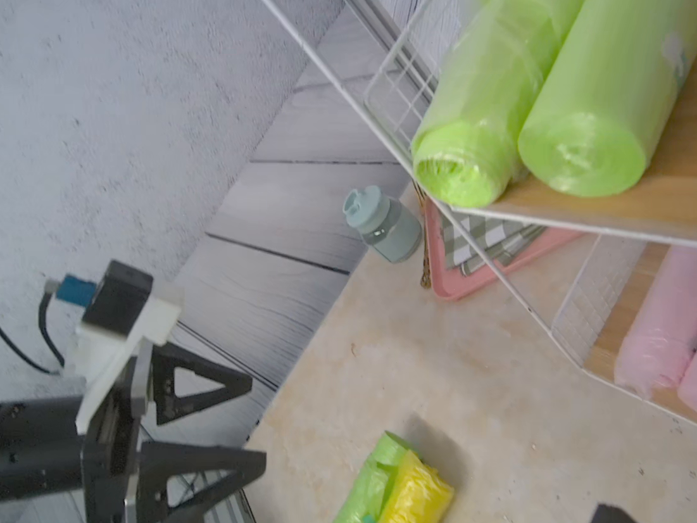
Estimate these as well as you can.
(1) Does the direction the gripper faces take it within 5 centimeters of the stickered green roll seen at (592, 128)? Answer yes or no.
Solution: No.
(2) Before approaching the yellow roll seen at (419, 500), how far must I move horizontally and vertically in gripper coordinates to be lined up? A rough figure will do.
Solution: Right: 1 centimeter, down: 27 centimeters.
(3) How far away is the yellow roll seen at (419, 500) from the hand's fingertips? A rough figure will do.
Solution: 34 centimeters.
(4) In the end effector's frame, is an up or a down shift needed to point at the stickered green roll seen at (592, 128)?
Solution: Up.
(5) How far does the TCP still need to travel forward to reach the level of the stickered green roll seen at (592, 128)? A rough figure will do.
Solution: 8 centimeters.
